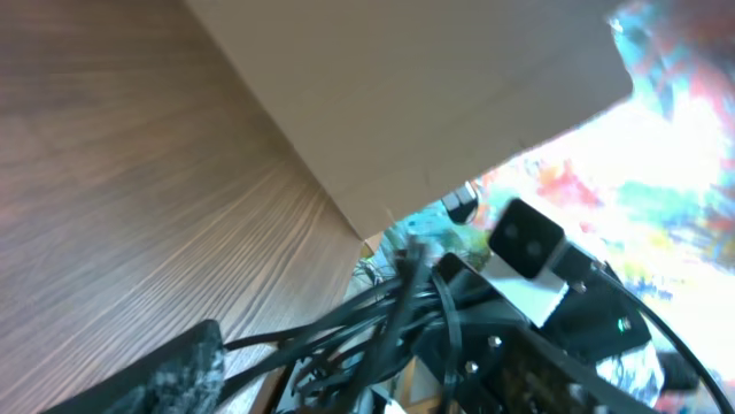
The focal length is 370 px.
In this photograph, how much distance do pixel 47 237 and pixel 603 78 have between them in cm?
87.9

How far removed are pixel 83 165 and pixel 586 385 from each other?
1.735 ft

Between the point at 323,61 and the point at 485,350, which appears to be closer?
the point at 485,350

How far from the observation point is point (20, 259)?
0.341m

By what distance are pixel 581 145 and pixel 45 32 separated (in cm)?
240.9

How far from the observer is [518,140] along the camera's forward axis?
2.557 feet

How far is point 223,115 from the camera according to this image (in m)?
0.700

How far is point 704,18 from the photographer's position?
72.01 inches

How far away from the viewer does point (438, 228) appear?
2.620m

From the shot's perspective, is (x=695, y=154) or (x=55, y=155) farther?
(x=695, y=154)

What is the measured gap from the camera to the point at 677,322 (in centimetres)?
244.9

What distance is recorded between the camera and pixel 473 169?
82.5cm

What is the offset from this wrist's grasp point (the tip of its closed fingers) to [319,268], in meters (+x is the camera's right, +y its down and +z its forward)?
(-0.095, 0.086, 0.641)

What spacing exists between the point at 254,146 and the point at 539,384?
73.2 cm

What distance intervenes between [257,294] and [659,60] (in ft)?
7.773

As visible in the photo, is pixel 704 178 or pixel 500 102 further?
pixel 704 178

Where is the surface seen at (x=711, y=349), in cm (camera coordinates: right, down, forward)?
(228.7, 93.9, 245.6)

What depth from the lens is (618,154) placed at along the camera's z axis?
2161 millimetres

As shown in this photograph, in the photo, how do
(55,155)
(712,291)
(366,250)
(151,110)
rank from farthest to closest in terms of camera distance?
(712,291), (366,250), (151,110), (55,155)

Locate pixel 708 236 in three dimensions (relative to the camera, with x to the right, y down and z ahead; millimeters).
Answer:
(2042, 170, 2211)

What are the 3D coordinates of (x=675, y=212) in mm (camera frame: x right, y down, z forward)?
(1843, 25, 2204)

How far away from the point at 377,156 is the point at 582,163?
188.1 cm

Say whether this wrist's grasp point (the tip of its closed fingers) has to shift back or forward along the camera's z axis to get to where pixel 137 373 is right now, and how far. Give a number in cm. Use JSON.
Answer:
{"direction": "back", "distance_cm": 3.1}

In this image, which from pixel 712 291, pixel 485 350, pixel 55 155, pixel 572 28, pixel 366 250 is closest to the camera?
pixel 485 350

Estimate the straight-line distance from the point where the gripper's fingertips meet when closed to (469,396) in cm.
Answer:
16.3

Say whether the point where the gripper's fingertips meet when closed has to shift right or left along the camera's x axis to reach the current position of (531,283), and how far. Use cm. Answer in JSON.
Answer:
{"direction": "right", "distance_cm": 10.4}

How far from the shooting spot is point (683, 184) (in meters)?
2.137
